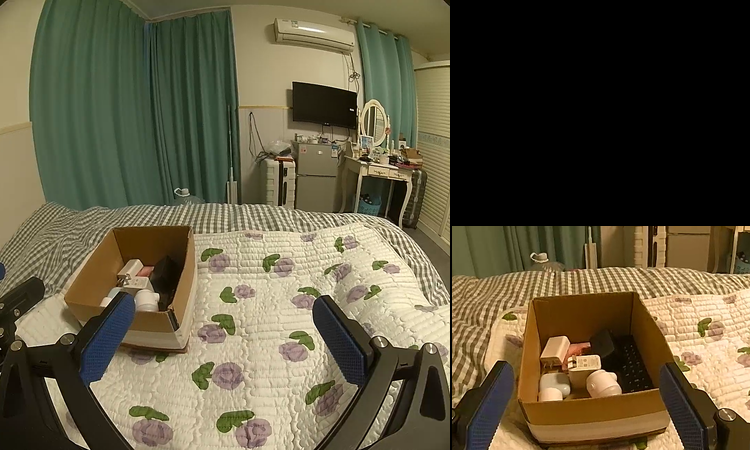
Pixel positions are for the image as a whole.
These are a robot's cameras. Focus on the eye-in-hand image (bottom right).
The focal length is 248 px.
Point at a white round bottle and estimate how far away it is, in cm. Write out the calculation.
Location: (602, 384)
Endpoints: (586, 386), (616, 380)
Size in the image = sqrt((616 - 586)**2 + (386 - 380)**2) = 31 px
Real size ~ 4.4 cm
Distance = focal length * real size / size in the image = 248 * 4.4 / 31 = 35.2 cm
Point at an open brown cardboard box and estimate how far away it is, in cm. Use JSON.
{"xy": [594, 412], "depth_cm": 25.0}
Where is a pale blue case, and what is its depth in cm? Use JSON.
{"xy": [554, 384], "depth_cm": 36.3}
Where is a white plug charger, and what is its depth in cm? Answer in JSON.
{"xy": [554, 347], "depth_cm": 42.8}
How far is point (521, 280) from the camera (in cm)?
66.5
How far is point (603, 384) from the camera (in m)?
0.333
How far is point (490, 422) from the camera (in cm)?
8.6
